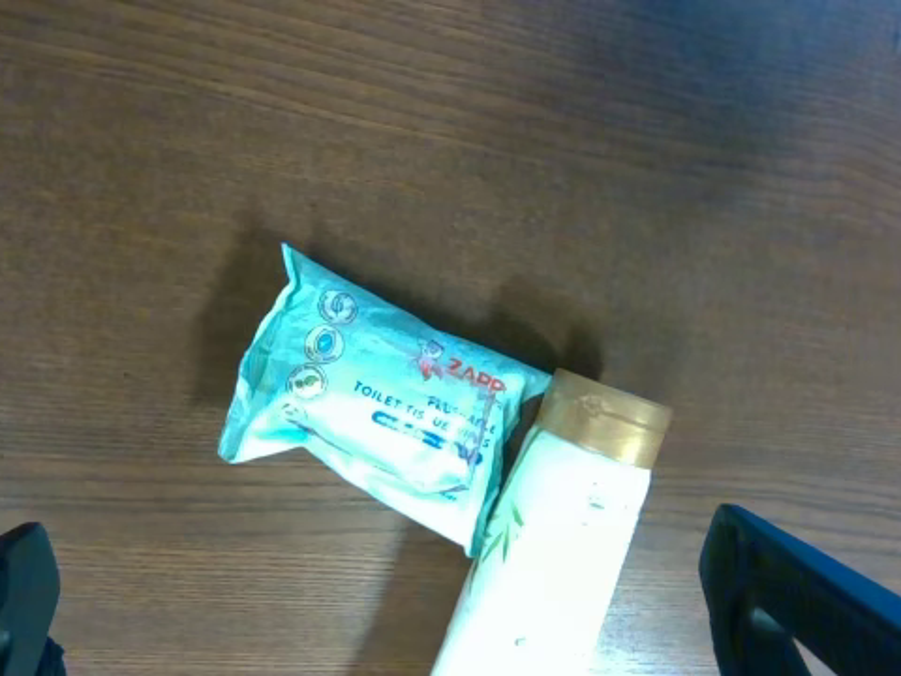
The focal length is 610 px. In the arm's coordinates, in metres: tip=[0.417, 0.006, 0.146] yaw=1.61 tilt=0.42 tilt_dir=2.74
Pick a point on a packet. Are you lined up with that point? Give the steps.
Packet: pixel (366, 387)
Spot straight below the gripper: (295, 407)
Gap right in the picture: about 0.025 m
Gap up in the picture: about 0.006 m
Picture right, in the arm's axes = (cos(yaw), sin(yaw)) = (cos(1.61), sin(1.61)) = (-0.039, 0.999)
Picture up, in the arm's axes = (-sin(yaw), cos(yaw)) = (-0.999, -0.039)
Move = gap right * picture right + gap up * picture up = 0.025 * (-0.039, 0.999) + 0.006 * (-0.999, -0.039) = (-0.007, 0.025) m
Goal = tip + move = (0.417, 0.006) + (-0.007, 0.025) = (0.410, 0.031) m
Length of the move = sqrt((-0.007)^2 + 0.025^2) = 0.026 m
Lined up (within 0.02 m)? 0.026 >= 0.02, so no
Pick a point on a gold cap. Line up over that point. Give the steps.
Gold cap: pixel (592, 414)
Spot straight below the gripper: (295, 407)
Gap right in the picture: about 0.110 m
Gap up in the picture: about -0.004 m
Picture right, in the arm's axes = (cos(yaw), sin(yaw)) = (cos(1.61), sin(1.61)) = (-0.039, 0.999)
Picture up, in the arm's axes = (-sin(yaw), cos(yaw)) = (-0.999, -0.039)
Move = gap right * picture right + gap up * picture up = 0.110 * (-0.039, 0.999) + (-0.004) * (-0.999, -0.039) = (0.000, 0.110) m
Goal = tip + move = (0.417, 0.006) + (0.000, 0.110) = (0.417, 0.116) m
Length of the move = sqrt(0.000^2 + 0.110^2) = 0.110 m
Already lined up (within 0.02 m)? 0.110 >= 0.02, so no
